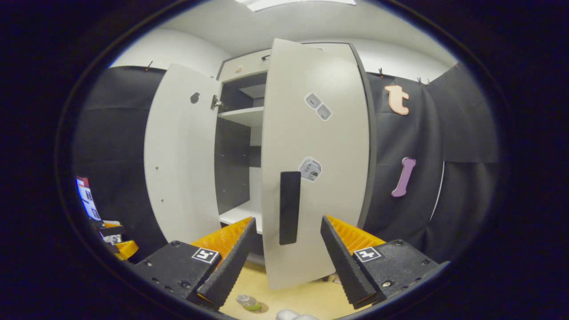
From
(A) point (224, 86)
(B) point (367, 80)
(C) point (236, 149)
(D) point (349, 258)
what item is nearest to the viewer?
(D) point (349, 258)

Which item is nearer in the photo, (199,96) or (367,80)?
(367,80)

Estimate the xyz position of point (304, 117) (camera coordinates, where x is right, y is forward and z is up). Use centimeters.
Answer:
(4.2, 29.1, 11.3)

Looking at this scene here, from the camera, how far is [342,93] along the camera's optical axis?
292 mm

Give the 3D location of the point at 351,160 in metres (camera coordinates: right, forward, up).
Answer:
(0.156, 0.306, 0.007)

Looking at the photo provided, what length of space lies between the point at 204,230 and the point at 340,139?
557 millimetres

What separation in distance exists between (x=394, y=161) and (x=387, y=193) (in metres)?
0.240

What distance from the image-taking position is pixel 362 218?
325 millimetres

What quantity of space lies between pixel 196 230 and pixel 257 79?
2.153 feet

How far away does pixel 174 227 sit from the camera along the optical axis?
291mm

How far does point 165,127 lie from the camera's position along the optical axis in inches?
10.44

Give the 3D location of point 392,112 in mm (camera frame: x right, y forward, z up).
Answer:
(719, 688, 382)

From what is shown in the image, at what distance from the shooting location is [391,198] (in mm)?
718

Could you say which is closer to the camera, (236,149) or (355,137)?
(355,137)

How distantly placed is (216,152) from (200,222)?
0.986 feet

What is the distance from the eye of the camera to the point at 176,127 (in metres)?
0.299

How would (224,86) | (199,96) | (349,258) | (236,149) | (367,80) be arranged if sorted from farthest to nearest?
(236,149) → (224,86) → (199,96) → (367,80) → (349,258)

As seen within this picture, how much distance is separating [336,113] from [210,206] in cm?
53.0

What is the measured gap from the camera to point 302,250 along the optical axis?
0.316 metres

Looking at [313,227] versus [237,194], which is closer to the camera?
[313,227]

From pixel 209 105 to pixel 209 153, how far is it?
190 mm

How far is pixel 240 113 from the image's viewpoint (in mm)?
455

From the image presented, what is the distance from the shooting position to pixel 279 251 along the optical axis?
12.09 inches
